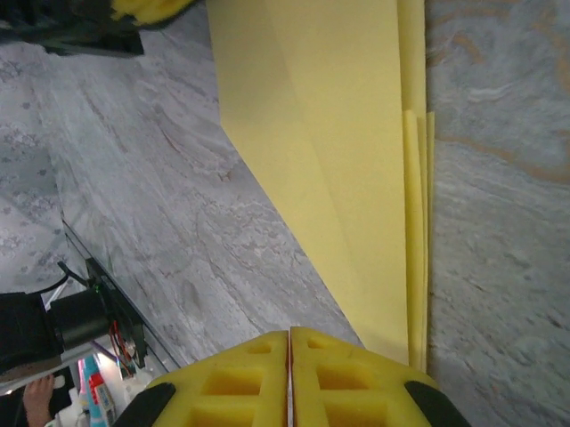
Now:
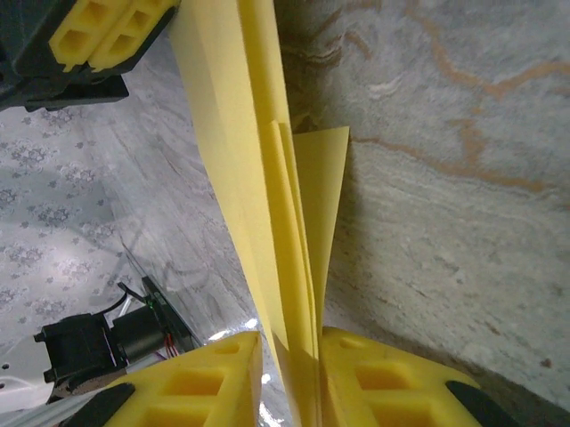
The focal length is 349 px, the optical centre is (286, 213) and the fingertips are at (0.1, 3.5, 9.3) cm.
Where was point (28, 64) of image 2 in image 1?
[88, 3]
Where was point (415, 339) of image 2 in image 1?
[459, 331]
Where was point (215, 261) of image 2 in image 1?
[207, 245]
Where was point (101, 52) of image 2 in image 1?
[151, 6]
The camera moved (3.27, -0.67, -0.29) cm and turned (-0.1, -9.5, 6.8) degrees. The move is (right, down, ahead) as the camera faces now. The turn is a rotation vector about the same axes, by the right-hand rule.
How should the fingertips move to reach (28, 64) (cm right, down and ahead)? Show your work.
Same point in image 1: (88, 3)
Lens distortion: small
Corrected for the turn = (88, 3) rotated by (0.1, 9.5, -6.8) degrees = (137, 39)
Shift in x = 137 - 28 = 109 px
Pixels from centre = 137 - 286 = -149 px
Depth = (focal length × move right - pixels from centre × move ahead) / shift = (349 × 3.27 - (-149) × (-0.29)) / 109 = (1141.23 - 43.21) / 109 = 1098.02 / 109 = 10.1 cm
Right of the camera = (x - centre x) × depth / focal length = (28 - 286) × 10.1 / 349 = -7.5 cm
Down from the camera = (y - centre y) × depth / focal length = (64 - 213) × 10.1 / 349 = -4.3 cm
Offset = (right, down, depth) - fingertips = (-7.5, -4.3, 10.1) - (0.1, 3.5, 9.3) = (-7.6, -7.8, 0.8) cm
Between the fingers? no
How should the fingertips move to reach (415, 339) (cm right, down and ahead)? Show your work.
Same point in image 1: (459, 331)
Lens distortion: small
Corrected for the turn = (459, 331) rotated by (0.1, 9.5, -6.8) degrees = (553, 316)
Shift in x = 553 - 415 = 138 px
Pixels from centre = 553 - 286 = 267 px
Depth = (focal length × move right - pixels from centre × move ahead) / shift = (349 × 3.27 - 267 × (-0.29)) / 138 = (1141.23 - (-77.43)) / 138 = 1218.66 / 138 = 8.8 cm
Right of the camera = (x - centre x) × depth / focal length = (415 - 286) × 8.8 / 349 = 3.3 cm
Down from the camera = (y - centre y) × depth / focal length = (339 - 213) × 8.8 / 349 = 3.2 cm
Offset = (right, down, depth) - fingertips = (3.3, 3.2, 8.8) - (0.1, 3.5, 9.3) = (3.2, -0.3, -0.5) cm
Between the fingers? maybe
